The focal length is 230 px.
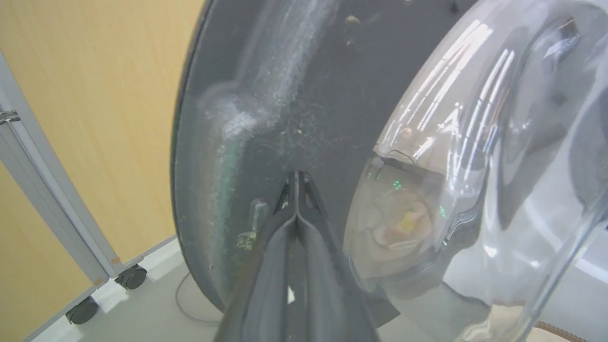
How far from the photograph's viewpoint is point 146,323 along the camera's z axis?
0.573m

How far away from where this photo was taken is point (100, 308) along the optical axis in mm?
614

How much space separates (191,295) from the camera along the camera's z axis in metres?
0.633

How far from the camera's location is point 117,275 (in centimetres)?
64.4

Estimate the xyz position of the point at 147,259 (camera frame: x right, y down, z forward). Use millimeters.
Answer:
(-482, 297, 723)

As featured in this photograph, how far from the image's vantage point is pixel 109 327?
0.568 metres

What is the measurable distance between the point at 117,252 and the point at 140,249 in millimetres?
58

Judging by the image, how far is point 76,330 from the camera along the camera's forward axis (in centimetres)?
56.0

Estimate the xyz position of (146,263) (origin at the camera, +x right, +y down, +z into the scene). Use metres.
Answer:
(-0.489, 0.313, 0.723)

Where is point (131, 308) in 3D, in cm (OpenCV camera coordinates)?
(-46.0, 39.0, 61.3)

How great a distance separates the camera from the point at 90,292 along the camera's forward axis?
601 millimetres

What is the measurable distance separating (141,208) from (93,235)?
0.120m

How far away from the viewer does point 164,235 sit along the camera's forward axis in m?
0.708

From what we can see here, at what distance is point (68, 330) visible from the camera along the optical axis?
21.94 inches

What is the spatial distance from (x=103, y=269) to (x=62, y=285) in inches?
3.59

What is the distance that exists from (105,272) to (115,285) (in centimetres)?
8.7

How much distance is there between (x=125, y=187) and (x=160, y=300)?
0.329m
